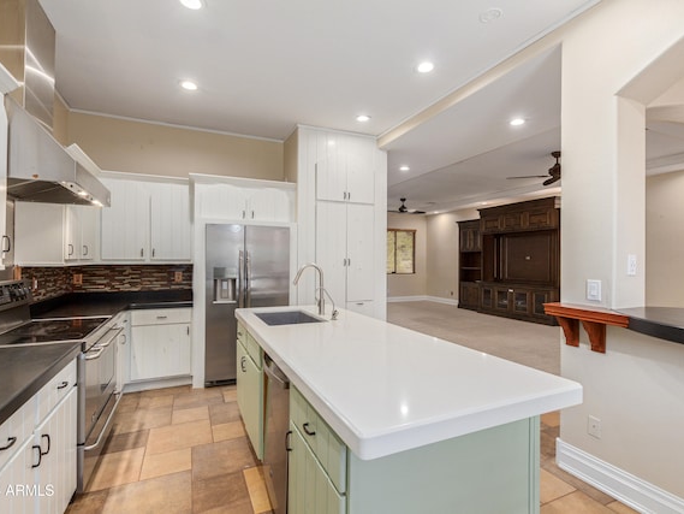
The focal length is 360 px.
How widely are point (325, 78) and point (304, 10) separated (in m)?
0.86

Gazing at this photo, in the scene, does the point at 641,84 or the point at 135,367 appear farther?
the point at 135,367

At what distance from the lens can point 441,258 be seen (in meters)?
10.6

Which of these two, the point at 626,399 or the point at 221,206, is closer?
the point at 626,399

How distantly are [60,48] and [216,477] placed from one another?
3.24m

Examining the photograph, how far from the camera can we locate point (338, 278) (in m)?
4.33

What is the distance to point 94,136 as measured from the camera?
13.0ft

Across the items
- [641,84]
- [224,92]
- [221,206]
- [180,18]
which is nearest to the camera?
[641,84]

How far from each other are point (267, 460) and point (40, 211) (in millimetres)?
2505

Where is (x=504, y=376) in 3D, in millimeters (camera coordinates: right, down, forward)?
(609, 446, 1315)

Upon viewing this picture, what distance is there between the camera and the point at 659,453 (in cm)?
180

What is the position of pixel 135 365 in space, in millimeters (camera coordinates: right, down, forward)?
(-2033, 1068, 3575)

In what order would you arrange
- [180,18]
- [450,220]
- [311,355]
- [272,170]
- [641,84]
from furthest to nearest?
1. [450,220]
2. [272,170]
3. [180,18]
4. [641,84]
5. [311,355]

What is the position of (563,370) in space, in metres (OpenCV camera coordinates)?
(1.45, 0.74, 2.29)

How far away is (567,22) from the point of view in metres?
2.22

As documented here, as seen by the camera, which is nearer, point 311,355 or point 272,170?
point 311,355

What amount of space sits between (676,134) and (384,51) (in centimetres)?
379

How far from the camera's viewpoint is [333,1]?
2161 millimetres

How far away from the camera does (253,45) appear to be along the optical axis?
261 cm

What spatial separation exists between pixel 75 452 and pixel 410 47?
327 centimetres

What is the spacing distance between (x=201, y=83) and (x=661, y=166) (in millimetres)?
6433

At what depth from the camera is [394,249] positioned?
10.9 meters

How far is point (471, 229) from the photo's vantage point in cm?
914
